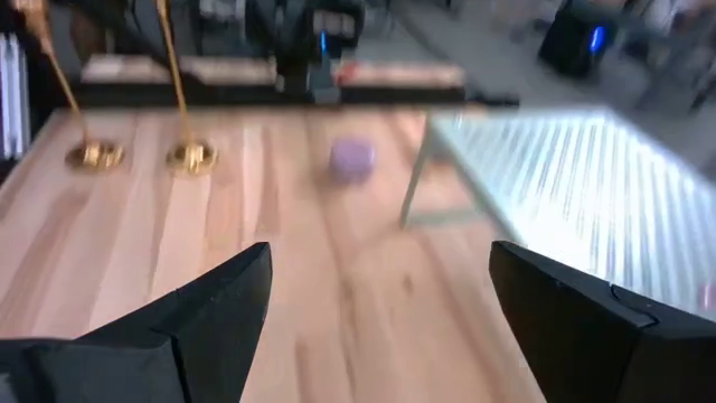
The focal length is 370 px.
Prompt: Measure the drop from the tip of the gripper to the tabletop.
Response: 239 mm

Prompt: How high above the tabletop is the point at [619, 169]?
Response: 147 mm

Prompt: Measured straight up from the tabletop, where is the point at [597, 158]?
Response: 148 mm

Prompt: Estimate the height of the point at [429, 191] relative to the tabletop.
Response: 0 mm

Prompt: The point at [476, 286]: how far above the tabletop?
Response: 0 mm

